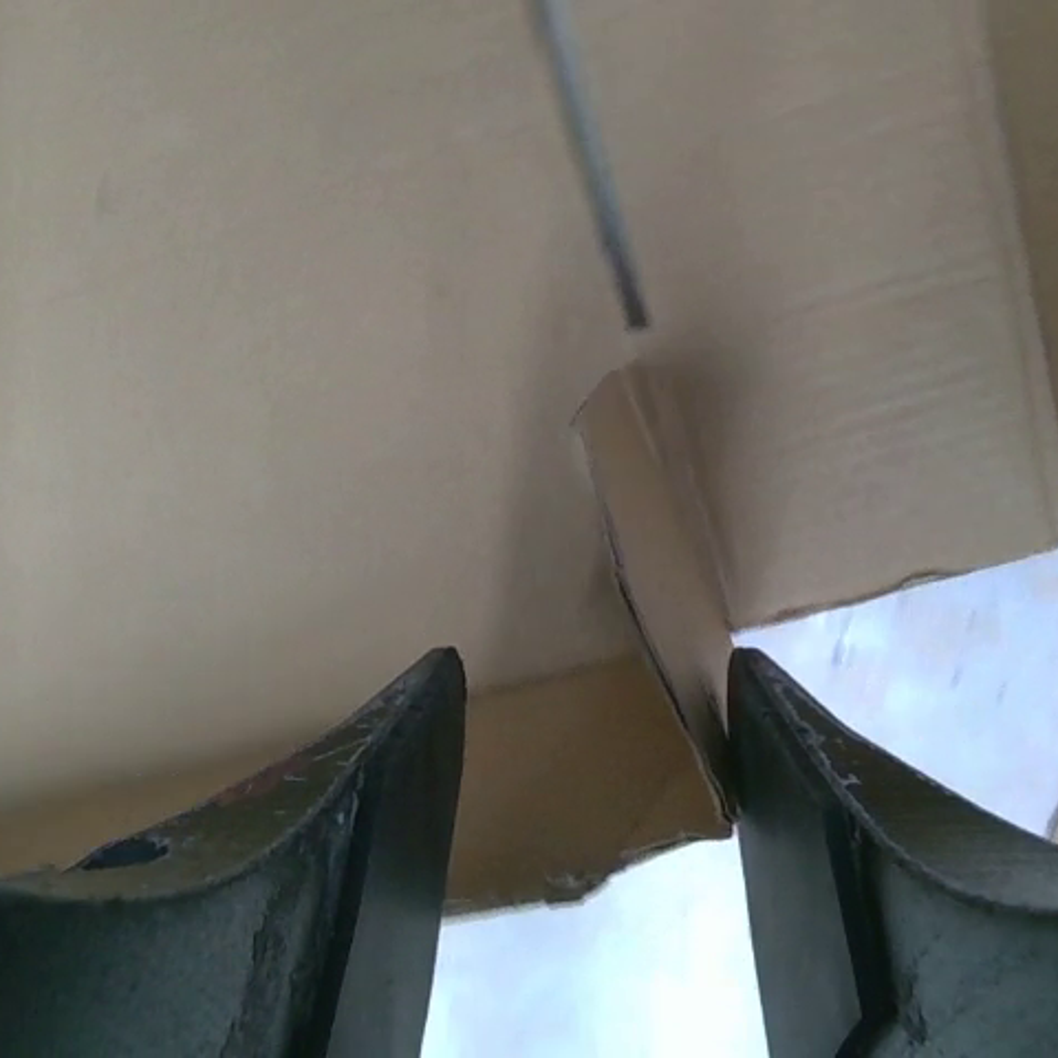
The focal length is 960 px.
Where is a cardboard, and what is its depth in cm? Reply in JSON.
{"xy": [155, 351], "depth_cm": 17.9}
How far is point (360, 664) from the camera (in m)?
0.201
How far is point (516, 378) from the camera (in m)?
0.178
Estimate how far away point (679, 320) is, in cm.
16.7
